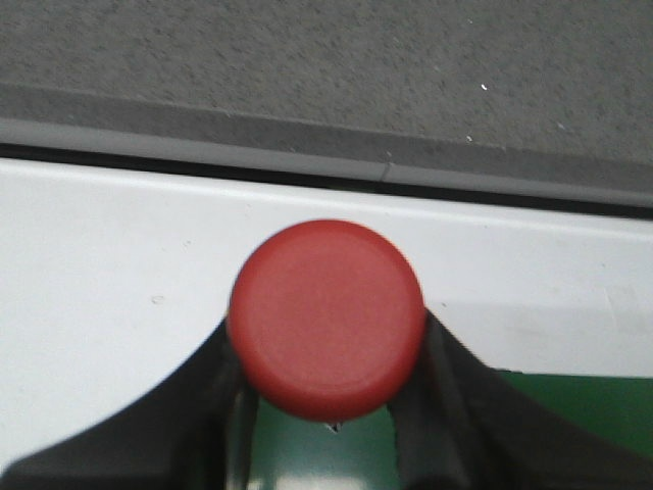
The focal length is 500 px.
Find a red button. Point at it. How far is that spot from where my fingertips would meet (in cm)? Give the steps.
Where the fingertips would meet: pixel (325, 367), depth ≈ 11.6 cm
Red button: pixel (324, 322), depth ≈ 8.7 cm
Ahead = object depth - fingertip depth = 8.7 - 11.6 = -2.9 cm
Right of the fingertips ≈ 0.0 cm
Down from the fingertips ≈ -1.6 cm
Distance = sqrt(ahead^2 + right^2 + down^2) = sqrt((-2.9)^2 + 0.0^2 + (-1.6)^2) = 3.3 cm
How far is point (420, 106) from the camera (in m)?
0.408
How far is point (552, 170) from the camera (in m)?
0.430
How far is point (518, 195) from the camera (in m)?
0.507
